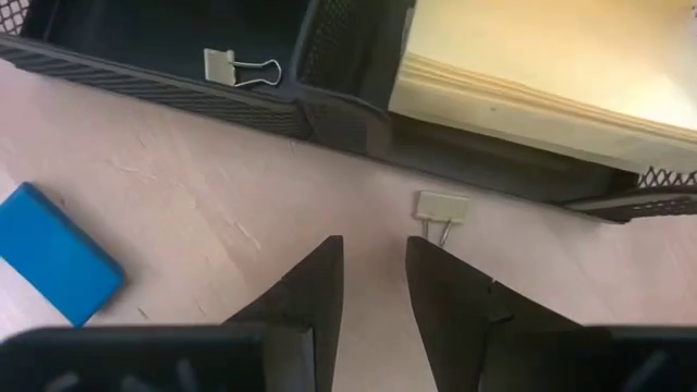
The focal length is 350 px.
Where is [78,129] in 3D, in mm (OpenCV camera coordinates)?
(-94, -23, 123)

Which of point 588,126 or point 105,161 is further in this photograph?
point 105,161

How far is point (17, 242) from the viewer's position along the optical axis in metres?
0.112

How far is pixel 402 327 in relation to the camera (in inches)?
4.51

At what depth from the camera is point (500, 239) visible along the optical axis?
11.7 cm

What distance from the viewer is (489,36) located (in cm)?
8.7

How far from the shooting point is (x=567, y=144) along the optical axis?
0.099m

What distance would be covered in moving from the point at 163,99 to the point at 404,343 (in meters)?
0.108

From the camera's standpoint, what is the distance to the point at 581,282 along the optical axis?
11.5 cm

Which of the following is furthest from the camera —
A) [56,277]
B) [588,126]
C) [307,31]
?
[56,277]

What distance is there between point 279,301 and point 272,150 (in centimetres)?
6.7

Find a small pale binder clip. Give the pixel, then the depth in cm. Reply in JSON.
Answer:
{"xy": [236, 66], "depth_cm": 12.2}

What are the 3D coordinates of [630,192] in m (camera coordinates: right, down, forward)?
(0.077, -0.001, 0.096)

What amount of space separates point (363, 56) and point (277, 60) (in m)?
0.030

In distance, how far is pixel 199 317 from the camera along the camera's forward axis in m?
0.116

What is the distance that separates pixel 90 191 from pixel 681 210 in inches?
7.15

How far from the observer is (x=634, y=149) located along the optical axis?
0.312 feet

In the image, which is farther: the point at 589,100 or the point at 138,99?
the point at 138,99
